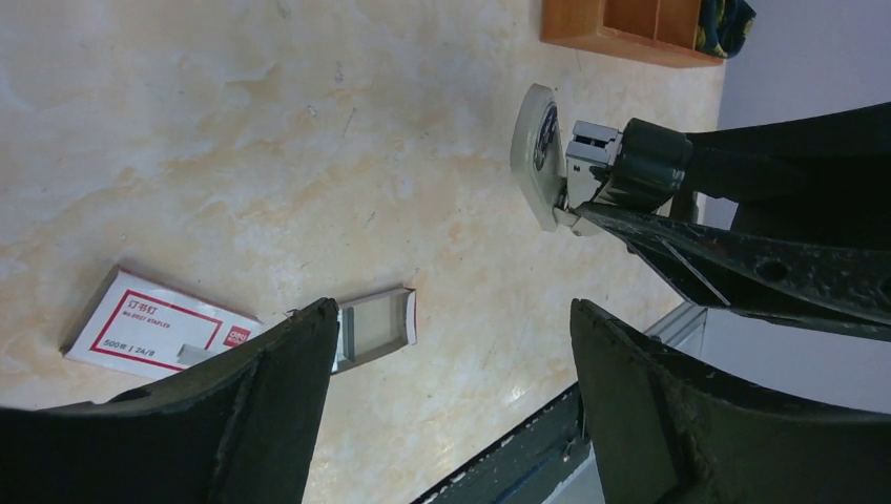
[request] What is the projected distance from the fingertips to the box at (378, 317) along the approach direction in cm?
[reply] 7.3 cm
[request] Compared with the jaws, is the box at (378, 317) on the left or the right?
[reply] left
